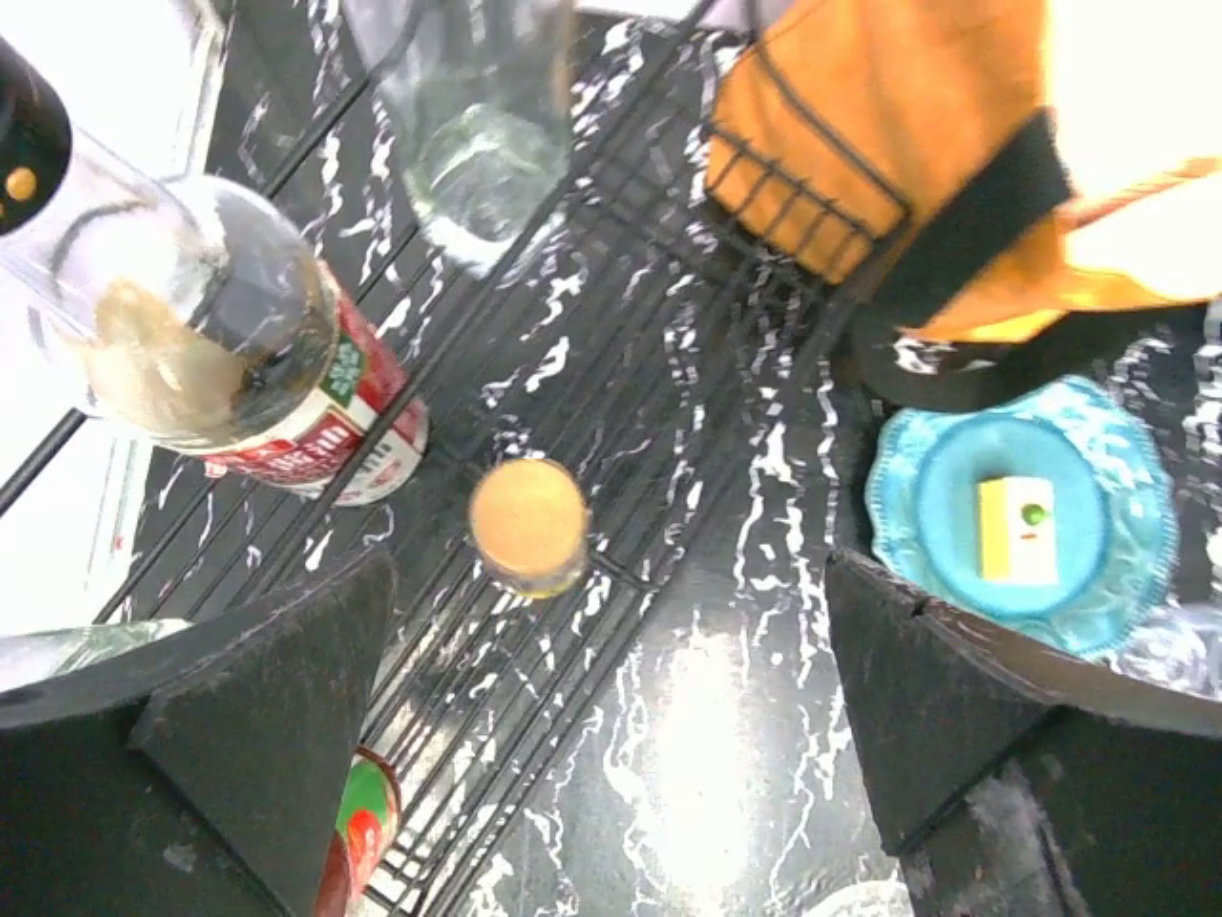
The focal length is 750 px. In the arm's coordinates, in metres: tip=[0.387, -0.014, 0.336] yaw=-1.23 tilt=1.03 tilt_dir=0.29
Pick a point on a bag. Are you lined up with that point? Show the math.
Bag: at (1041, 220)
Spot straight below the gripper: (566, 579)
Offset right in the picture ~ 0.154 m
Offset up in the picture ~ 0.120 m
Picture right, in the arm's axes = (cos(yaw), sin(yaw)) = (cos(-1.23), sin(-1.23)) = (0.334, -0.942)
Picture up, in the arm's axes = (-sin(yaw), cos(yaw)) = (0.942, 0.334)
Move = offset right * picture right + offset up * picture up = 0.154 * (0.334, -0.942) + 0.120 * (0.942, 0.334) = (0.164, -0.105) m
Target = tip + move = (0.387, -0.014) + (0.164, -0.105) = (0.551, -0.119) m
Distance to move = sqrt(0.164**2 + (-0.105)**2) = 0.195 m
Lined up (within 0.02 m)? 0.195 >= 0.02, so no
